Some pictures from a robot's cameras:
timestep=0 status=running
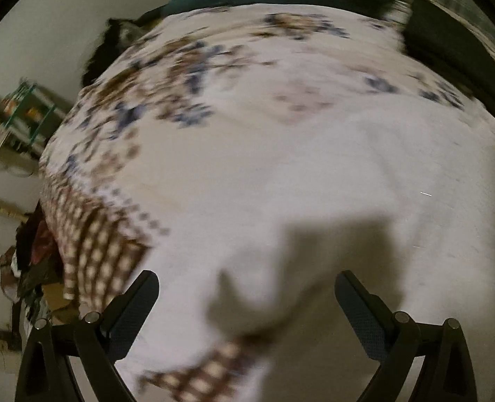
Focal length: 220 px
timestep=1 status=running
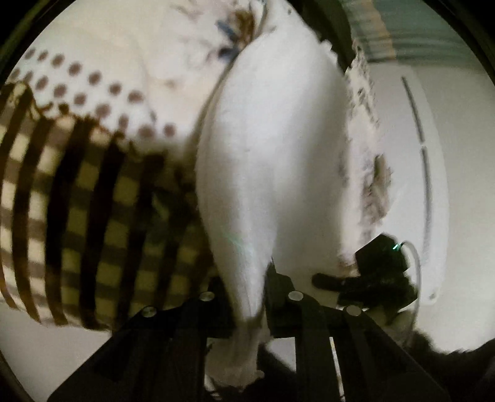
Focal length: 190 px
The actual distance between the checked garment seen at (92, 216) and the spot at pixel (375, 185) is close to 83.1 cm.
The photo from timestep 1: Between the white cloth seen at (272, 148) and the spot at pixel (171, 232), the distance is 12.1 cm.
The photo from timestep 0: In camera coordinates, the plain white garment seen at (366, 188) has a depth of 18.7 cm.
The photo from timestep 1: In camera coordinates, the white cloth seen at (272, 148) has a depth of 17.8 cm.
